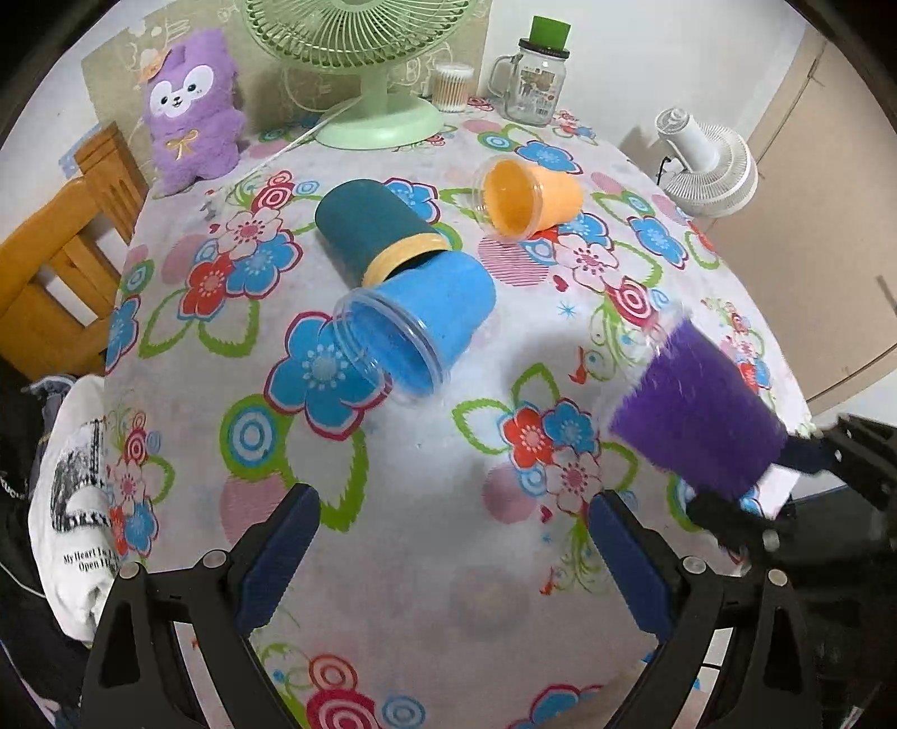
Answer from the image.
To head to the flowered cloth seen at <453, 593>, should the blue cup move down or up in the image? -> down
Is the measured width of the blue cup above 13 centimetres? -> no
